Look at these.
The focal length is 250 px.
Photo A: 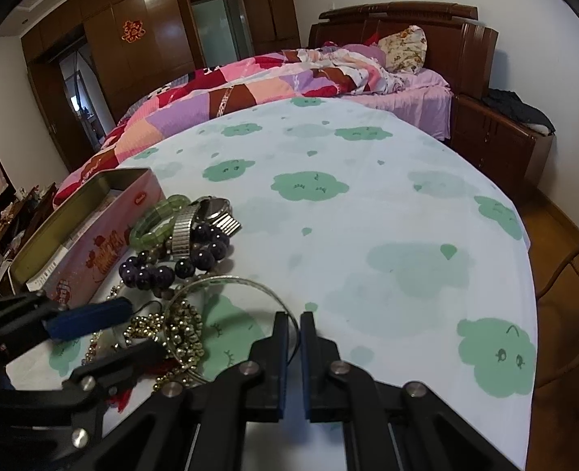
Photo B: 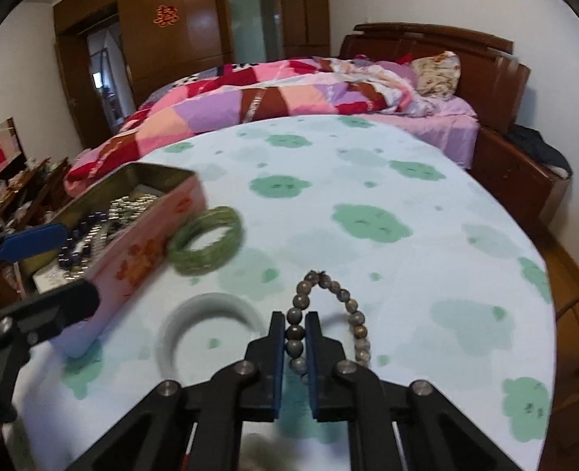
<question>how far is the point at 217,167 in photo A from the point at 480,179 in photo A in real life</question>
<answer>Measured in 3D, the distance from the point at 480,179 in photo A to the point at 217,167 in photo A is 292 mm.</answer>
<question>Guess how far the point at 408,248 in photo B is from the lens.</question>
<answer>The point at 408,248 in photo B lies at roughly 185 mm from the camera.</answer>
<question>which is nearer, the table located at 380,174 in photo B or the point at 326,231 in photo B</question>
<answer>Of the two, the table located at 380,174 in photo B and the point at 326,231 in photo B, the one nearest the camera is the point at 326,231 in photo B.</answer>
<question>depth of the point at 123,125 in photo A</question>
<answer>The scene depth at the point at 123,125 in photo A is 1129 mm.</answer>
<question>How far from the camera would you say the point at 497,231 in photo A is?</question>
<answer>The camera sees the point at 497,231 in photo A at a depth of 138 mm.</answer>
